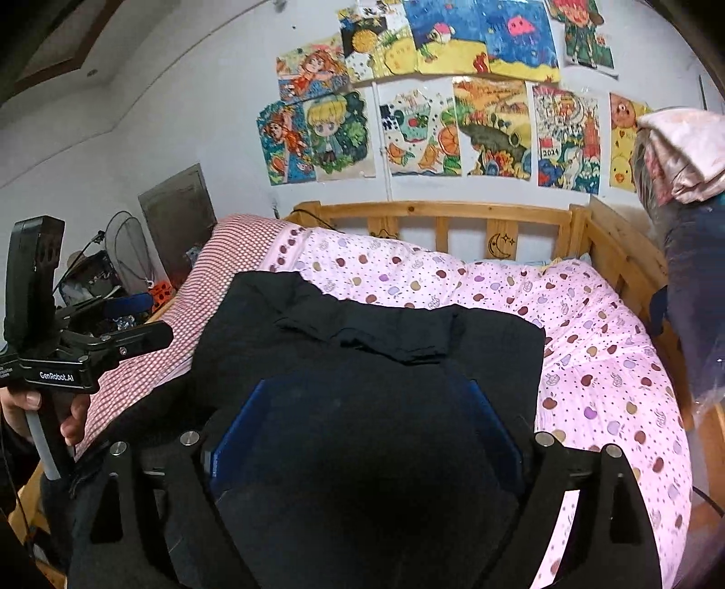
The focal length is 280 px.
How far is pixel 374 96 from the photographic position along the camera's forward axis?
77.9 centimetres

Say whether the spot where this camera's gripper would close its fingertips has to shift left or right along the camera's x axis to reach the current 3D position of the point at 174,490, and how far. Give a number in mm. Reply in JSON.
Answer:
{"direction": "left", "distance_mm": 49}

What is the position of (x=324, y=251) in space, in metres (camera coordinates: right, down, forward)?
(-0.083, -0.112, 0.563)

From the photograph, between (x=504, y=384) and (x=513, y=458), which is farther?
(x=504, y=384)

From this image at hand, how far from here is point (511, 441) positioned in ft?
0.231

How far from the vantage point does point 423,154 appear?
86.1cm

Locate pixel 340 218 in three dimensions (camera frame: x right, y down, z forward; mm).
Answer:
(-96, -348, 1069)

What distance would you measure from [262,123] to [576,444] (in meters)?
1.379

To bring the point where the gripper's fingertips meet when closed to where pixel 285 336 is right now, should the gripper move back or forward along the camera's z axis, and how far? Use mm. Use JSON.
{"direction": "forward", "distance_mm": 257}

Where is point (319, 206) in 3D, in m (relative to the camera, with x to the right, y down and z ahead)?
(-0.183, -0.400, 1.068)

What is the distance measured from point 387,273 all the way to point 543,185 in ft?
2.324

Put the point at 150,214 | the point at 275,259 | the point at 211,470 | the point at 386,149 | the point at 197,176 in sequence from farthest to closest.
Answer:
the point at 150,214
the point at 197,176
the point at 386,149
the point at 275,259
the point at 211,470

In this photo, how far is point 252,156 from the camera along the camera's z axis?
3.524 feet

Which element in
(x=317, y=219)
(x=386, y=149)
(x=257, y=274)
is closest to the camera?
(x=257, y=274)

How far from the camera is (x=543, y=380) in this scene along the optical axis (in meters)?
0.318

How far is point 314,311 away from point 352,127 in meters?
0.807

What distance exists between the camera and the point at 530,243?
2.861 feet

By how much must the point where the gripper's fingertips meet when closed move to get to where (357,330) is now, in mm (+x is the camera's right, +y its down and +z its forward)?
(-11, -3, 252)

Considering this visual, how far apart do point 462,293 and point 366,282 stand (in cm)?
18.1

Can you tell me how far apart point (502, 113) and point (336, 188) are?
695 millimetres

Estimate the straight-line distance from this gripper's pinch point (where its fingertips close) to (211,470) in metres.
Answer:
0.083

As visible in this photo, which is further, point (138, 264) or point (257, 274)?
point (138, 264)

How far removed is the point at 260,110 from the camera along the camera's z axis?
0.923 meters

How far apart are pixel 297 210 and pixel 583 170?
1104mm

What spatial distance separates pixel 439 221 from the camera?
0.939 meters

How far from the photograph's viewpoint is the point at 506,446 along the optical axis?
7.2 cm

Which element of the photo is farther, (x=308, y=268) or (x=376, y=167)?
(x=376, y=167)
